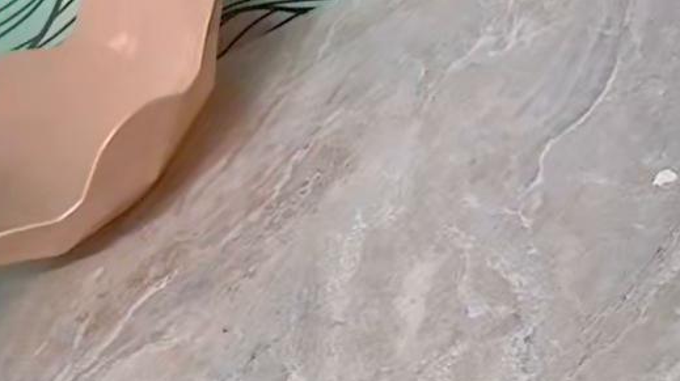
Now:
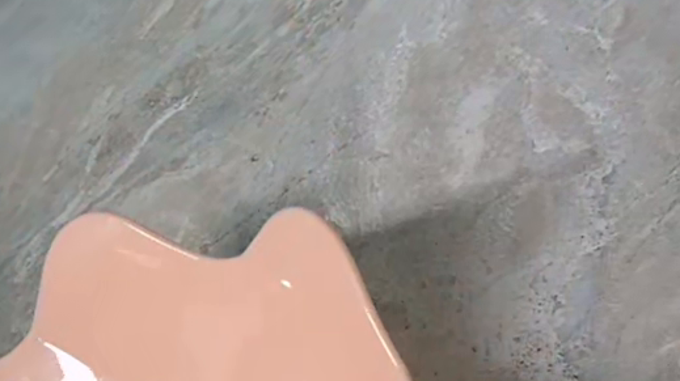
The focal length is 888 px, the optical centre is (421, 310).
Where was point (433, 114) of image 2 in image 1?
[382, 287]
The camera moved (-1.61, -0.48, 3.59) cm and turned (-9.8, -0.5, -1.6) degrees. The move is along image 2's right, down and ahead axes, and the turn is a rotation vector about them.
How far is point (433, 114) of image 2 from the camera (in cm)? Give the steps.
Match in image 1: (382, 287)
Lens distortion: small, but non-square pixels can throw off triangulation
Estimated depth ≈ 32.6 cm
